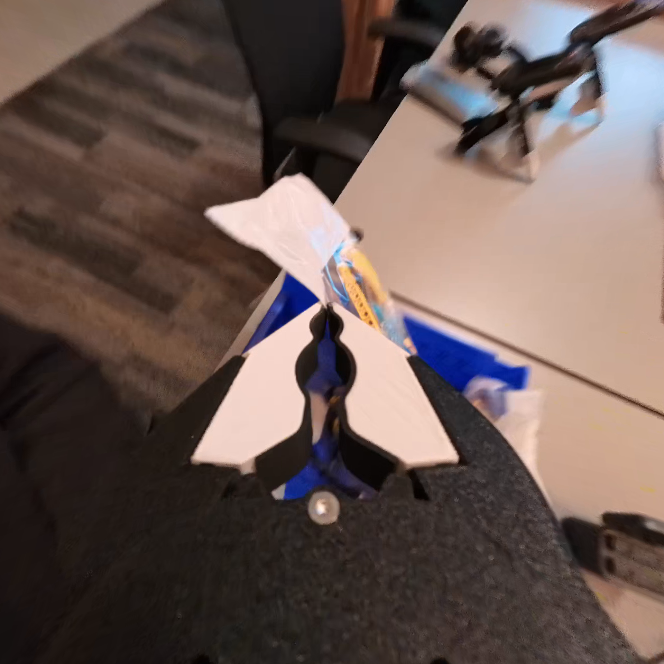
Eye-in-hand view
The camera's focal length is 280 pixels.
Q1. which is nearer, the surface at column 450, row 331 or the surface at column 590, row 128
a: the surface at column 450, row 331
b: the surface at column 590, row 128
A1. a

Q2. Give the depth of the surface at column 305, row 257 relative to the camera.
a: 7.4 centimetres
b: 14.8 centimetres
A2. b

Q3. What's the distance to the surface at column 269, row 147 from the camera position?
a: 136.0 centimetres
b: 76.5 centimetres
A3. b

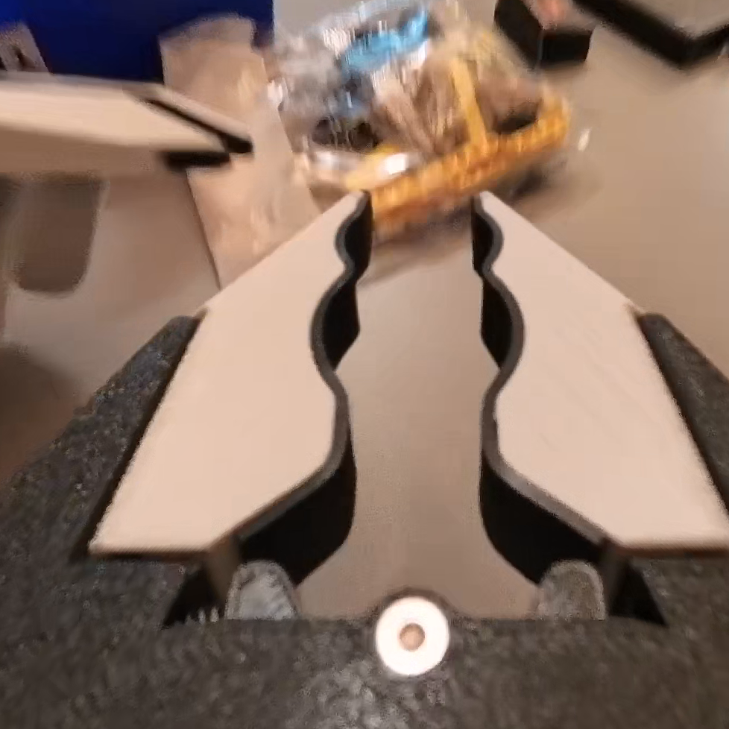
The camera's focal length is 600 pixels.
Q4. which is nearer, the surface at column 415, row 497 or the surface at column 512, row 517
a: the surface at column 415, row 497
b: the surface at column 512, row 517
A4. b

Q5. Give the depth of the surface at column 639, row 436 relative to the camera.
a: 7.5 centimetres
b: 13.1 centimetres
A5. a

Q6. What's the distance to the surface at column 452, row 600 from the camera position?
a: 19.4 centimetres
b: 29.5 centimetres
c: 12.8 centimetres
A6. a

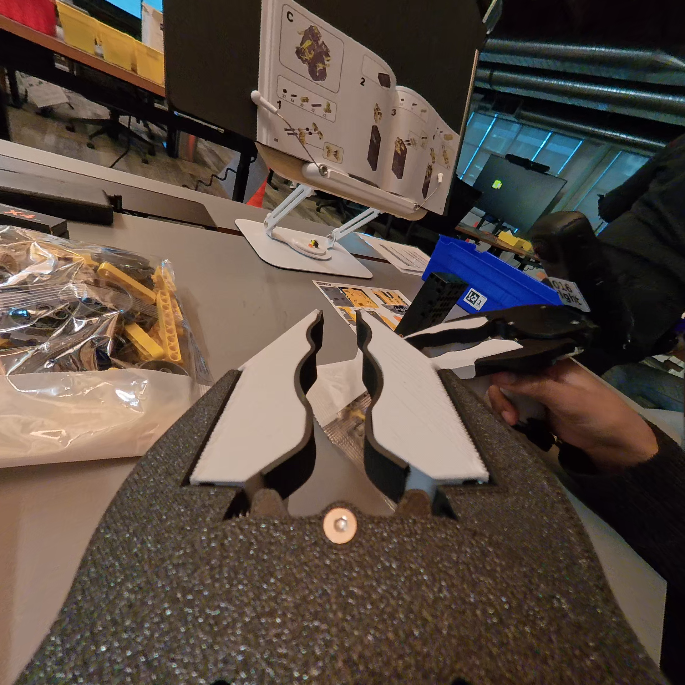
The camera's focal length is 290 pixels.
Q7. which is nearer, the surface at column 276, row 192 or the surface at column 131, row 200
a: the surface at column 276, row 192
b: the surface at column 131, row 200
A7. b

Q8. Give the depth of the surface at column 671, row 319 relative to the camera.
a: 40.3 centimetres
b: 85.9 centimetres
A8. b

Q9. What's the distance to the surface at column 562, row 566 from the camera position?
a: 2.5 centimetres
b: 5.0 centimetres
A9. b

